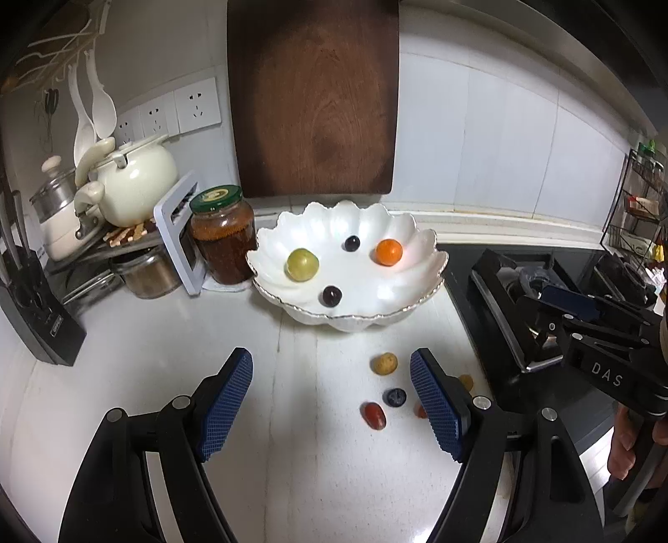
Compared with the red fruit at column 373, row 414, which side is the kettle on in the image, left or right? Answer in JSON.
Answer: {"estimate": "left"}
Up or down: where is the red fruit at column 373, row 414 in the image relative to the green fruit at column 303, row 264? Answer in JSON.
Answer: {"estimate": "down"}
Where the blueberry is the reference, is the jar right or left of it in the photo? Answer in JSON.
Answer: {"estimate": "left"}
The yellow fruit at column 383, row 364 is where the white scalloped bowl at column 421, row 247 needs to go. Does it have to move closer to the camera or farther from the camera? Answer in JSON.
Answer: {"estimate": "closer"}
Which side of the image would the jar move toward on its way to the white scalloped bowl at column 421, row 247, the left or the right? Answer in JSON.
Answer: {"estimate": "right"}
Moving the kettle horizontally to reach the yellow fruit at column 383, row 364: right or left? Answer in JSON.
Answer: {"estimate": "right"}
is the orange fruit at column 389, row 251 down or up from the red fruit at column 373, row 414 in the photo? one word answer
Answer in JSON.
Answer: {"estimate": "up"}
